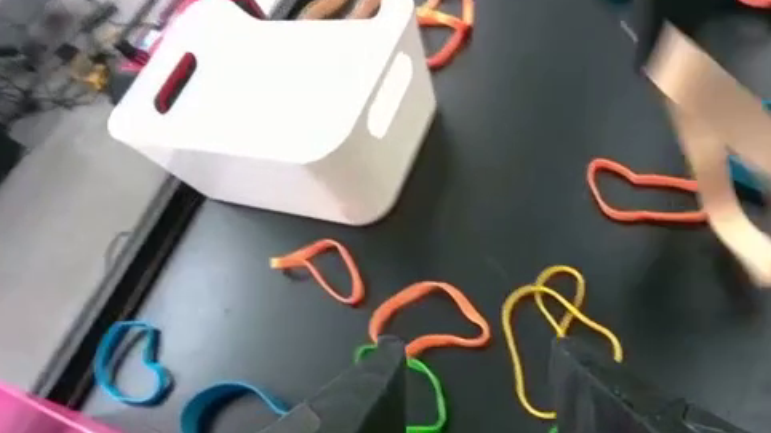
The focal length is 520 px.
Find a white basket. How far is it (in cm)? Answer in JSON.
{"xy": [323, 106], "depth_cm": 40.6}
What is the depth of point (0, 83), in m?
2.40
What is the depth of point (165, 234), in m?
0.40
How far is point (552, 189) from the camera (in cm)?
31.7
